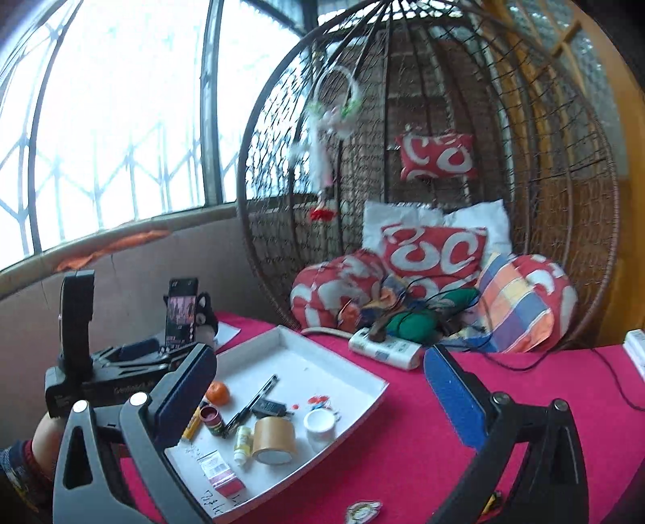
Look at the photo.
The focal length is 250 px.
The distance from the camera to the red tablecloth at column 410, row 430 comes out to 10.5 inches.
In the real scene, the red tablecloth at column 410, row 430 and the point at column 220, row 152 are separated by 37.3 inches, point to point.
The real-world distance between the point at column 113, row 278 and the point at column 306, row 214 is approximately 24.4 inches.
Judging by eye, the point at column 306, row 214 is 32.3 inches from the camera.
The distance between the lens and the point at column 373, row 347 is 16.4 inches.
